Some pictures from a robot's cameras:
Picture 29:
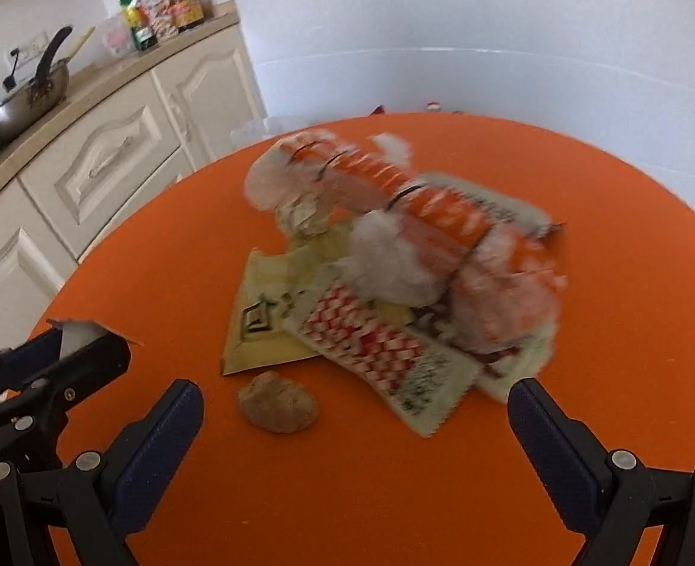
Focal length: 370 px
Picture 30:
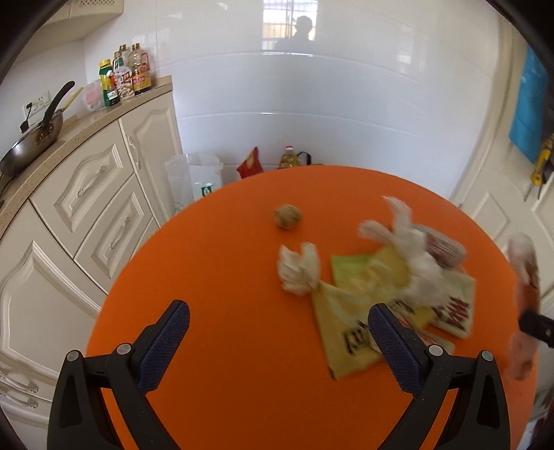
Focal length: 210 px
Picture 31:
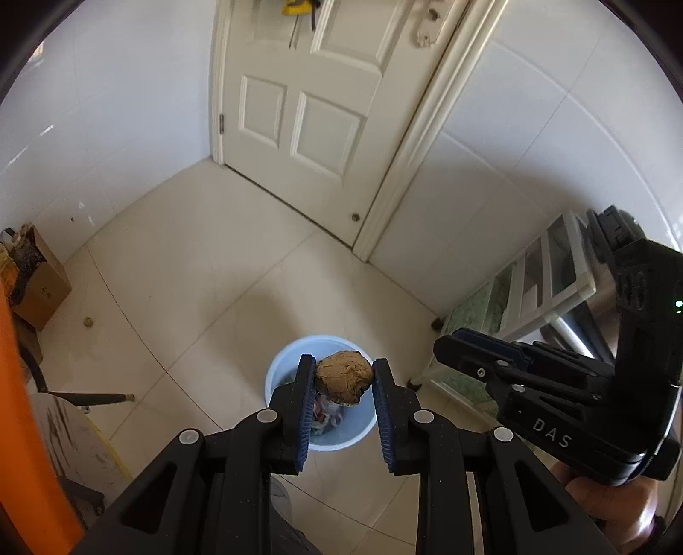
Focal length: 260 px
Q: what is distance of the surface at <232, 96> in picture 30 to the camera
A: about 0.791 m
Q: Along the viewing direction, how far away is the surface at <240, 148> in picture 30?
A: about 1.001 m
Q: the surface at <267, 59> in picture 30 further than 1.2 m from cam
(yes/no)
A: no
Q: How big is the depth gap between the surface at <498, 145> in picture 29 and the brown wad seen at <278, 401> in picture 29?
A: about 0.118 m
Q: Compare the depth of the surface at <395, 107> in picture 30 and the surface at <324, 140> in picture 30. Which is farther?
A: the surface at <324, 140> in picture 30
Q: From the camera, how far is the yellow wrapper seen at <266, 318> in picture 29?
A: about 0.181 m
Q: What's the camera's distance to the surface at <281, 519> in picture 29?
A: about 0.127 m
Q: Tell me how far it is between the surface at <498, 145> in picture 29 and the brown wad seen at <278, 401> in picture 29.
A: about 0.257 m
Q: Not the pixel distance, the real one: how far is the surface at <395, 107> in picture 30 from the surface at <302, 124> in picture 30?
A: about 0.424 m
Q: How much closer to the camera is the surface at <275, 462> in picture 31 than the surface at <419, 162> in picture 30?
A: 0.799 m
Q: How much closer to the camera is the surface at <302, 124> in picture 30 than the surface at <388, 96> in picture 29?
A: 0.145 m
